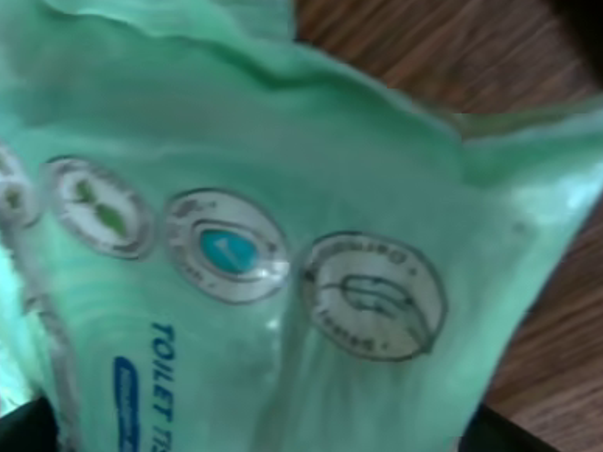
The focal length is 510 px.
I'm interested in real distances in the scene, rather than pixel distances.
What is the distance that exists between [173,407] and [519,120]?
0.218 feet

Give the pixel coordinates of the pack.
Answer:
[230, 244]

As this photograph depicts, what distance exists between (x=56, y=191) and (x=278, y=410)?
1.79 inches

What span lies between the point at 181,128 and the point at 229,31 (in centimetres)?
1.5

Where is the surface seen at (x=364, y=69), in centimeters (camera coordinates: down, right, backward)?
(-2.3, 0.9, -7.4)

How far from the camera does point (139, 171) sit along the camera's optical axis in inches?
2.60

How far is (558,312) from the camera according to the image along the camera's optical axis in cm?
8.8

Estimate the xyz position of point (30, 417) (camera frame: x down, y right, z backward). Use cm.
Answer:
(3.2, -4.5, -7.9)

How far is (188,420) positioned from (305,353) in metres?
0.023

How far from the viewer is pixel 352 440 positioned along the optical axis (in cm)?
7.6

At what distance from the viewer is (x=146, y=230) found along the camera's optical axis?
0.224 feet

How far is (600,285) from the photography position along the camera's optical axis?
0.281 ft

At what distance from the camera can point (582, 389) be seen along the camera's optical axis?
0.311 ft

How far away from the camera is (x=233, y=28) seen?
0.222ft

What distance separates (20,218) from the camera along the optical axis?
0.072 m
